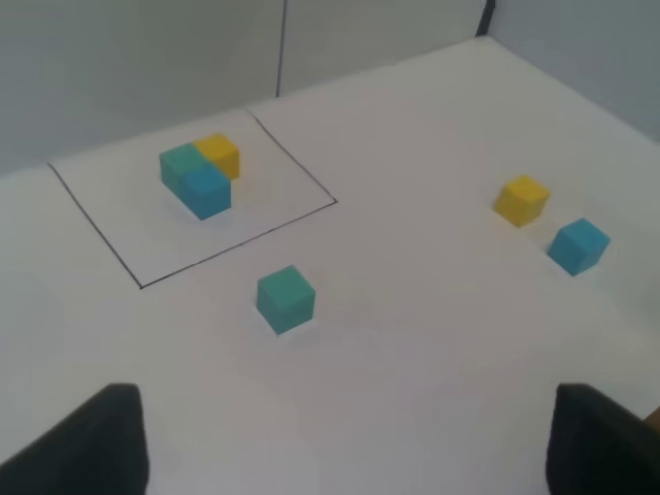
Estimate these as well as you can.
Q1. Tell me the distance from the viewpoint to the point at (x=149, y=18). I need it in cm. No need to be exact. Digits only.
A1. 64

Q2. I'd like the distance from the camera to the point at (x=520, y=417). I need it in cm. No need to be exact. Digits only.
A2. 51

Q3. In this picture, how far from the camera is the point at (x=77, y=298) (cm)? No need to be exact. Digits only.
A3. 55

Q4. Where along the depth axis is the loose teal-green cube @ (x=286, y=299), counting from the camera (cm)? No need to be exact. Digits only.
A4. 53

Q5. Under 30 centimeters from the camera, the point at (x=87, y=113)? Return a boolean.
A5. false

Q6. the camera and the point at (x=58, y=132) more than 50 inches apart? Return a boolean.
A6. false

